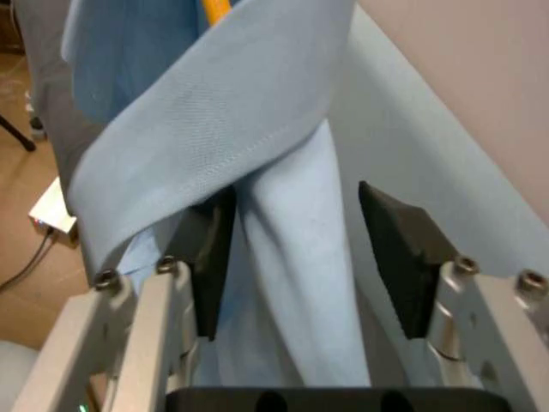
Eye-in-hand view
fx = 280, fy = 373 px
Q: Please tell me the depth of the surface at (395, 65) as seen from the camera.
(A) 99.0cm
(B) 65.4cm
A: B
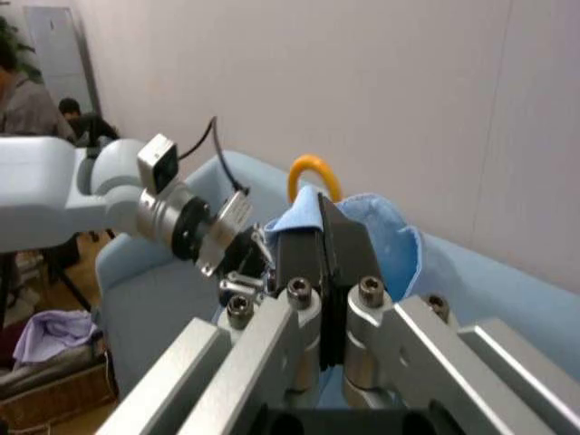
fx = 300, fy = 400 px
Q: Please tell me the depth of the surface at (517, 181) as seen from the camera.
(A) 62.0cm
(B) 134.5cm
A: A
